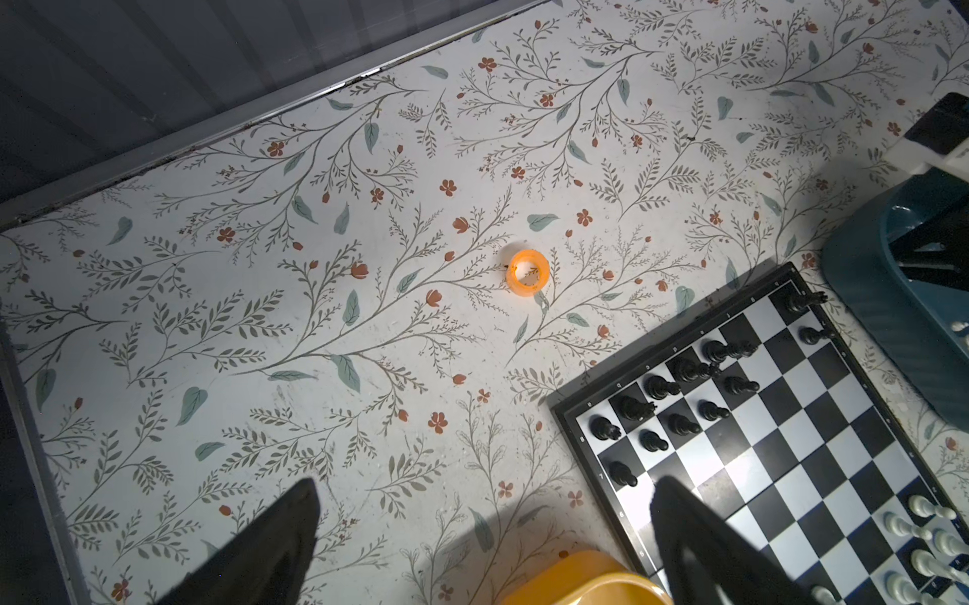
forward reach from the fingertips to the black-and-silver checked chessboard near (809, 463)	145 mm
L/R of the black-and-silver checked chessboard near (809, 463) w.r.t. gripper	right
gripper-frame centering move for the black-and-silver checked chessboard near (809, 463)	right: 290 mm; down: 167 mm
